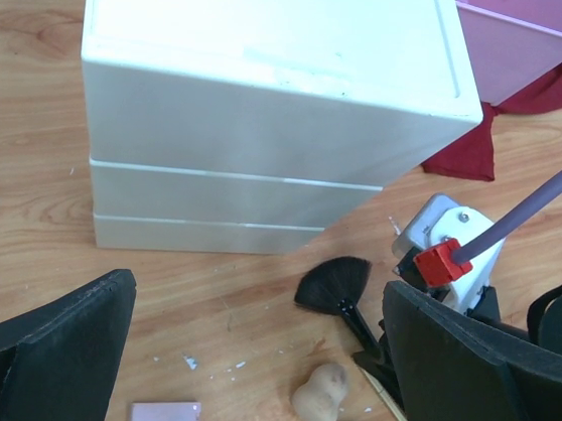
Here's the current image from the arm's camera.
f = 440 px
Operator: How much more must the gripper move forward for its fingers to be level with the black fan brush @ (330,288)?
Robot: 13.7 cm.
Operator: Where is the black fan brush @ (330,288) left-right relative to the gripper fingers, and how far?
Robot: Right: 6.4 cm.
